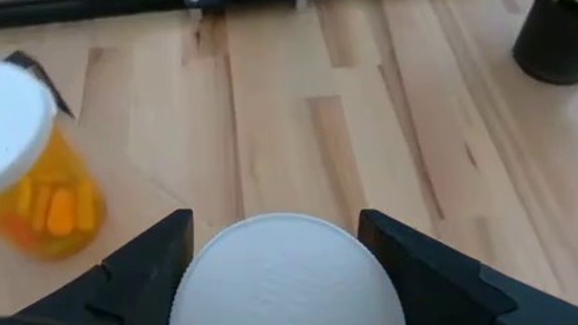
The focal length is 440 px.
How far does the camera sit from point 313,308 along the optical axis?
3.12 inches

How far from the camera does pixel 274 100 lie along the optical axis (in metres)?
0.38

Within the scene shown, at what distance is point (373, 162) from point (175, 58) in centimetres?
20.7

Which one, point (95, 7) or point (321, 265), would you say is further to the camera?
point (95, 7)

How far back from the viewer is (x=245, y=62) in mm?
405

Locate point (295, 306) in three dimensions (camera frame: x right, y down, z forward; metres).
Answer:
(0.001, 0.026, 0.079)

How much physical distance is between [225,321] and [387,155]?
0.980 feet

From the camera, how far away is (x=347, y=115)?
1.244ft

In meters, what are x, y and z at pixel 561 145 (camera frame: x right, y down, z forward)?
(0.217, -0.014, 0.373)

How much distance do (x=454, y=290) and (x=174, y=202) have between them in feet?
0.41

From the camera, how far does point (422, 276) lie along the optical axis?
0.264 ft

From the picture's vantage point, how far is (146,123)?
36.6 centimetres

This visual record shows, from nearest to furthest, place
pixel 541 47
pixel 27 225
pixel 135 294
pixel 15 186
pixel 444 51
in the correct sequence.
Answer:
1. pixel 135 294
2. pixel 15 186
3. pixel 27 225
4. pixel 541 47
5. pixel 444 51

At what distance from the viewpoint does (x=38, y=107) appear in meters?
0.11

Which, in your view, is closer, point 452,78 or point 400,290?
point 400,290

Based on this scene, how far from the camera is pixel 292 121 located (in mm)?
374

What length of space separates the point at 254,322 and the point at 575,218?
340 millimetres

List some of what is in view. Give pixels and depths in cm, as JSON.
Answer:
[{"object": "white-capped bottle", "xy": [286, 301], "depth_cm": 7.9}]
